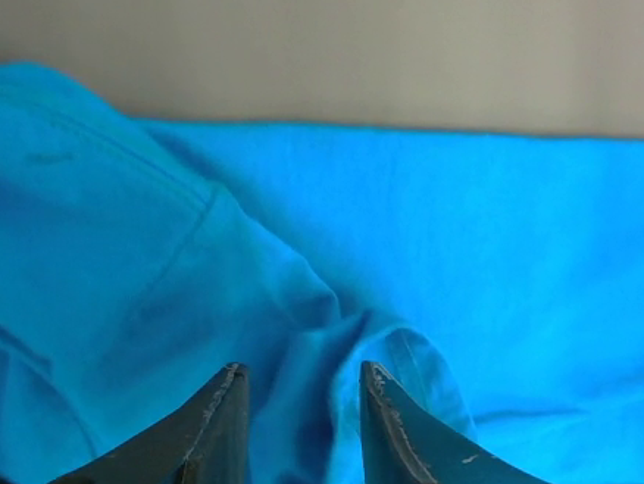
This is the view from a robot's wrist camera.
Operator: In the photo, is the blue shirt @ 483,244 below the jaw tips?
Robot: No
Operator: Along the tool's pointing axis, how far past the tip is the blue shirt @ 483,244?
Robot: Approx. 7.1 centimetres
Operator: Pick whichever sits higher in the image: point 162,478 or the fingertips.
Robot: The fingertips
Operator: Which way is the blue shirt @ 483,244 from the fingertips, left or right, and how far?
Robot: 6.6 centimetres to the right
